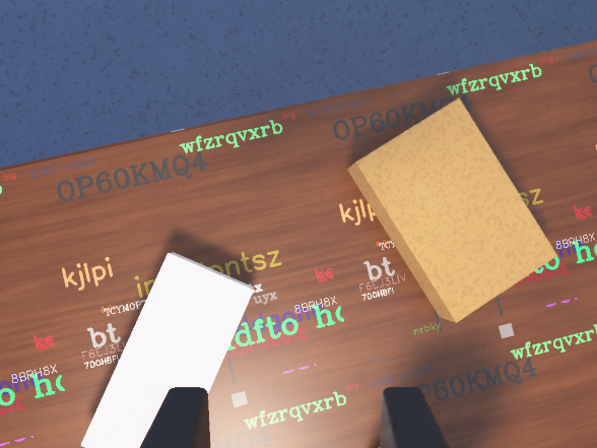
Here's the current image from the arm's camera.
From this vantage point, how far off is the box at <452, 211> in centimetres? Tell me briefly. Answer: Estimated at 32.3 cm.
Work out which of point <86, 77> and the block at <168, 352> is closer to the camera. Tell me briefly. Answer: Looks like the block at <168, 352>.
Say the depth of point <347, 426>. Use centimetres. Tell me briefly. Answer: Estimated at 34.4 cm.
